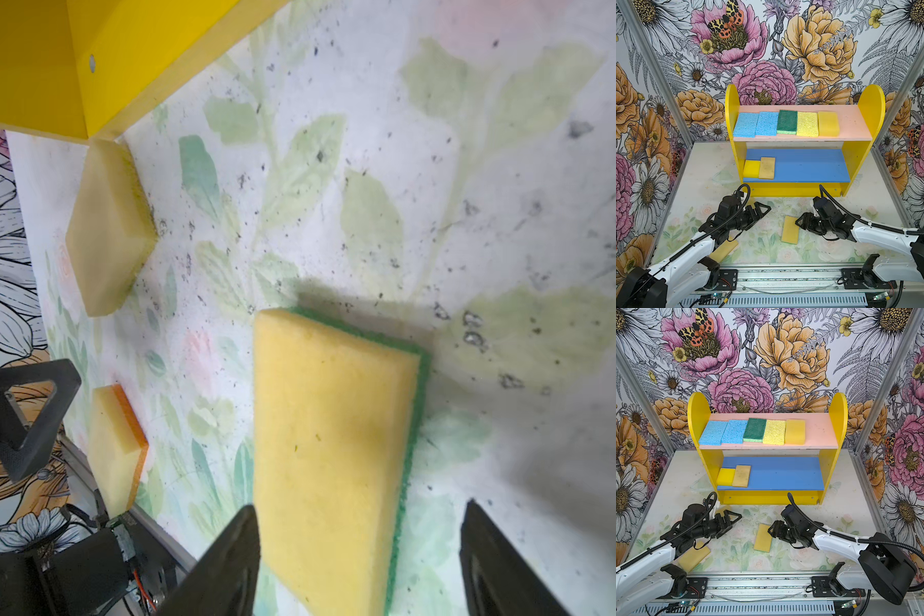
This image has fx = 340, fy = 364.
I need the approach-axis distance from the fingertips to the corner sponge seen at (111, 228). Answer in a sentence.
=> Counting only the direction the gripper points, the corner sponge seen at (111, 228) is ahead of the jaw tips by 0.166 m.
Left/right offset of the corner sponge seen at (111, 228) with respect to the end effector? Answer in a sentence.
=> For the fingers to line up with the corner sponge seen at (111, 228), the hand should shift 0.158 m left.
